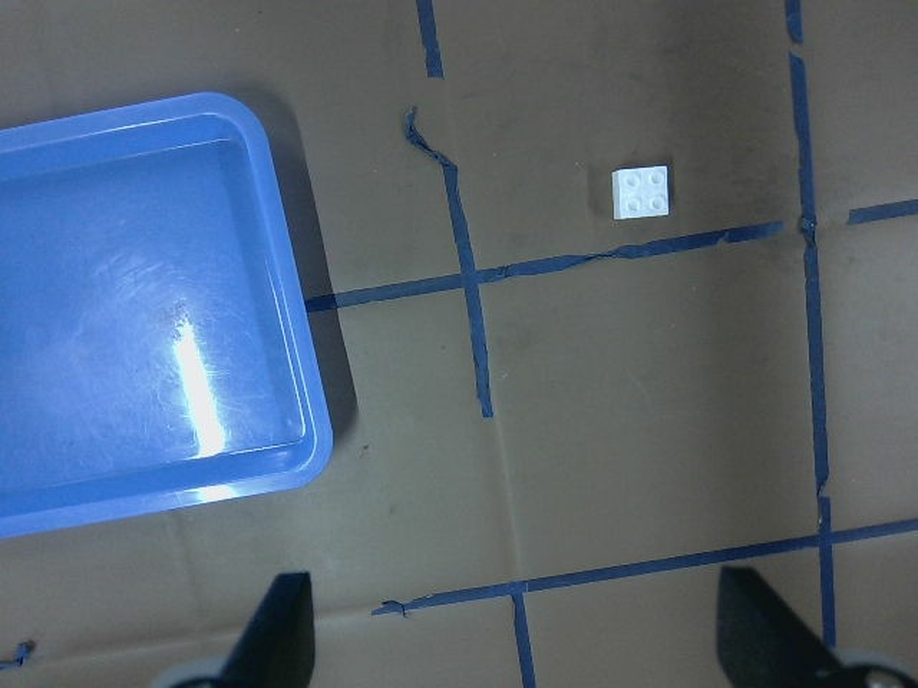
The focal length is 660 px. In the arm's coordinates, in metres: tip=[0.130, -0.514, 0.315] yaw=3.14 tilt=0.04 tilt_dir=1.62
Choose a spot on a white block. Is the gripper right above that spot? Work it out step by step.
White block: at (639, 187)
Spot straight below the gripper: (479, 367)
Gap right in the picture ≈ 0.105 m
Gap up in the picture ≈ 0.121 m
Picture right, in the arm's axes = (cos(yaw), sin(yaw)) = (cos(3.14), sin(3.14)) = (-1.000, 0.002)
Picture up, in the arm's axes = (-sin(yaw), cos(yaw)) = (-0.002, -1.000)
Move = gap right · picture right + gap up · picture up = 0.105 · (-1.000, 0.002) + 0.121 · (-0.002, -1.000) = (-0.105, -0.121) m
New position = tip + move = (0.130, -0.514) + (-0.105, -0.121) = (0.025, -0.635) m
Length of the move = √((-0.105)² + (-0.121)²) = 0.160 m
Lined up (within 0.02 m)? 0.160 ≥ 0.02, so no
